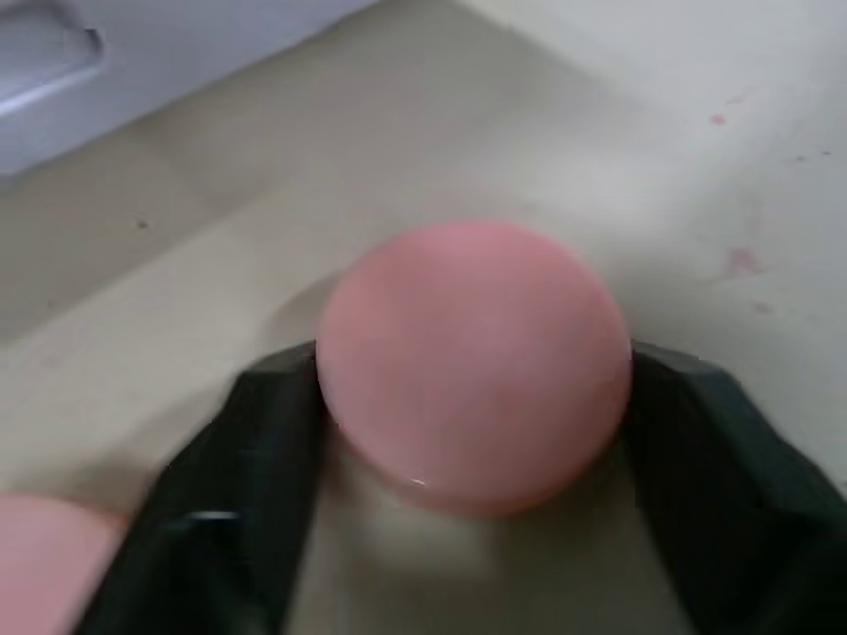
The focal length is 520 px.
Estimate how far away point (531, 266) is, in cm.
9.6
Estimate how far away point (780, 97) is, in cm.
14.3
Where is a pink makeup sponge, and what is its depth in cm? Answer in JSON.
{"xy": [474, 360], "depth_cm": 8.5}
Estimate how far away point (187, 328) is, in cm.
10.1
